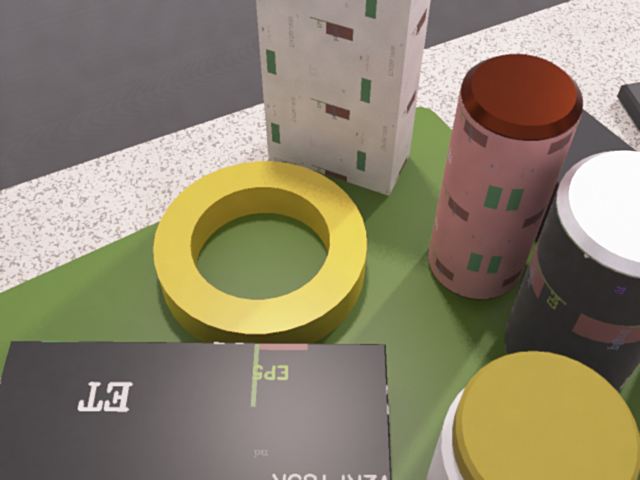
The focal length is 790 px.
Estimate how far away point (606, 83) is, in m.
0.537
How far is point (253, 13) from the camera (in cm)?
86.7
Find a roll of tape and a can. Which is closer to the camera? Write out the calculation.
Roll of tape: at (254, 197), depth ≈ 45.8 cm
Can: at (586, 272), depth ≈ 31.6 cm
Compare the depths: 31.6 < 45.8
Answer: can
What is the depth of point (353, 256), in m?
0.422
